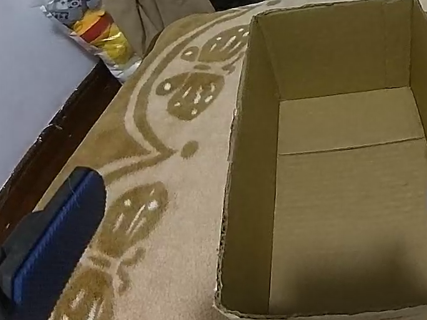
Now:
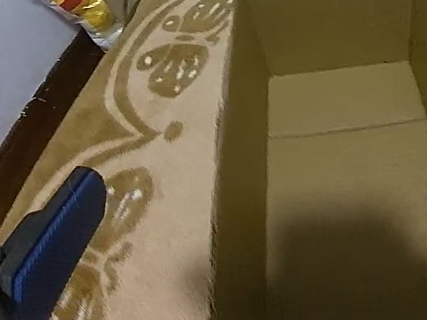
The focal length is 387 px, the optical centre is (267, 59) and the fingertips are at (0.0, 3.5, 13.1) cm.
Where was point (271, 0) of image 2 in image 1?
[283, 30]
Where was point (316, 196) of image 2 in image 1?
[321, 207]
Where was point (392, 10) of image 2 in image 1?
[393, 38]
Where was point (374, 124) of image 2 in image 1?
[376, 143]
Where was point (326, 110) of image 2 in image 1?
[332, 131]
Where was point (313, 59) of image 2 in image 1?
[321, 85]
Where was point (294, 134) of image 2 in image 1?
[302, 152]
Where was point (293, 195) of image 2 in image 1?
[299, 206]
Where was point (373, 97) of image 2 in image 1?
[376, 119]
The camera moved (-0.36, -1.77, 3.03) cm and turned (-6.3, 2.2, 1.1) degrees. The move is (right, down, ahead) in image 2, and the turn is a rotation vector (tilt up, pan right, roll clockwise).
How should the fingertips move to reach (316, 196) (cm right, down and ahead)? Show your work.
In image 1: (321, 207)
Lens distortion: significant, but it mostly cancels in the depth
With the camera's turn undone = (321, 207) rotated by (6.3, -2.2, -1.1) degrees = (307, 159)
Disparity in y = 159 - 196 = -37 px
Pixels from centre = 159 - 59 = 100 px
Depth = (focal length * move down - pixels from centre * move ahead) / disparity = (387 * (-1.77) - 100 * 3.03) / (-37) = (-684.99 - 303) / (-37) = -987.99 / (-37) = 26.7 cm
Right of the camera ~ 3.6 cm
Down from the camera ~ 10.0 cm
Offset = (right, down, depth) - fingertips = (3.6, 10.0, 26.7) - (0.0, 3.5, 13.1) = (3.6, 6.5, 13.6) cm
Would the fingertips close on that exact spot? no
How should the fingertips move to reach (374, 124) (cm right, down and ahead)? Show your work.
In image 1: (376, 143)
Lens distortion: small
With the camera's turn undone = (376, 143) rotated by (6.3, -2.2, -1.1) degrees = (360, 97)
Disparity in y = 97 - 124 = -27 px
Pixels from centre = 97 - 59 = 38 px
Depth = (focal length * move down - pixels from centre * move ahead) / disparity = (387 * (-1.77) - 38 * 3.03) / (-27) = (-684.99 - 115.14) / (-27) = -800.13 / (-27) = 29.6 cm
Right of the camera ~ 8.5 cm
Down from the camera ~ 5.2 cm
Offset = (right, down, depth) - fingertips = (8.5, 5.2, 29.6) - (0.0, 3.5, 13.1) = (8.5, 1.7, 16.5) cm
Would the fingertips close on that exact spot? no
